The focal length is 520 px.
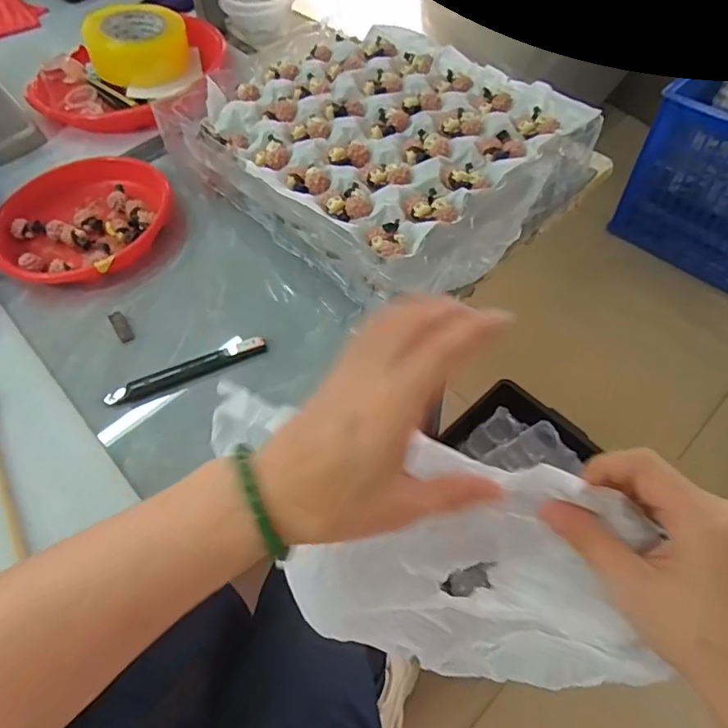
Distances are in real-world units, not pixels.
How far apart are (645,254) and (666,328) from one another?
257 mm

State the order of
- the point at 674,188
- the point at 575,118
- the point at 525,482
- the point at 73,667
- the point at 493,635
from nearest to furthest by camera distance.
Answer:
the point at 73,667
the point at 525,482
the point at 493,635
the point at 575,118
the point at 674,188

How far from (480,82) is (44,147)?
1.732 ft

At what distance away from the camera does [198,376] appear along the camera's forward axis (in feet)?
1.433

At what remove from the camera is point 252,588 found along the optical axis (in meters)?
0.591

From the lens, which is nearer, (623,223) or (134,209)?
(134,209)

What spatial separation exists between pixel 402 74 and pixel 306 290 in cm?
25.4

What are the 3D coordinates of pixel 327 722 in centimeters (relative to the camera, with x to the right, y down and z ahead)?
(-3.2, 31.4, 45.4)

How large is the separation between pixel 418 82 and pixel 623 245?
1507 mm

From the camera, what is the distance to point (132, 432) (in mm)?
414

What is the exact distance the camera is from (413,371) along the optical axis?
0.748 feet

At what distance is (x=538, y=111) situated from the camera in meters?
0.472

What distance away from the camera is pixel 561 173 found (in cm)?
46.3

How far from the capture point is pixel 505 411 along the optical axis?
1141mm

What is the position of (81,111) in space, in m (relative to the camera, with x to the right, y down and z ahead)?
(-0.352, -0.315, 0.645)

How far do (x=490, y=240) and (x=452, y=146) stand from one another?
88 millimetres

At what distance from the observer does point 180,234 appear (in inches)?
21.52

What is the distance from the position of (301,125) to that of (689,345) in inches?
65.01

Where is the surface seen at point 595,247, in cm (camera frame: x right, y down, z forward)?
(81.5, -41.1, 182.3)

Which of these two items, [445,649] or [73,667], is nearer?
[73,667]

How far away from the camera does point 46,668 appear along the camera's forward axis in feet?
0.696

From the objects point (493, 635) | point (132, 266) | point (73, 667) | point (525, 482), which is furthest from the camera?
point (132, 266)

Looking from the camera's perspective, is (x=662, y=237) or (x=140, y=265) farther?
(x=662, y=237)
